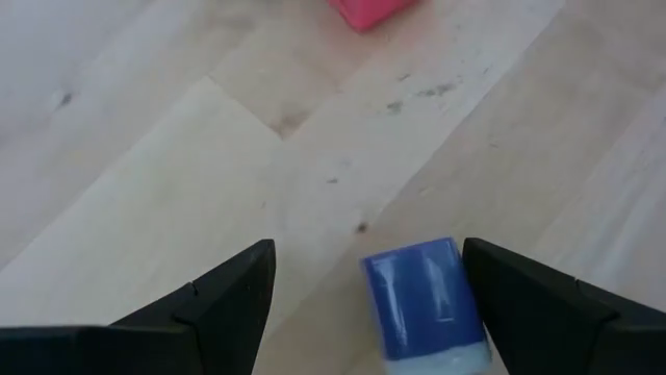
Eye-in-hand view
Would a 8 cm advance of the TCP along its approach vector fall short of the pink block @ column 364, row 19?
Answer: no
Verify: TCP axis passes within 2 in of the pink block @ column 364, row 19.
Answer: no
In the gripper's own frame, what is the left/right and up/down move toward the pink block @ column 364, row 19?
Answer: right by 0.1 cm, up by 7.4 cm
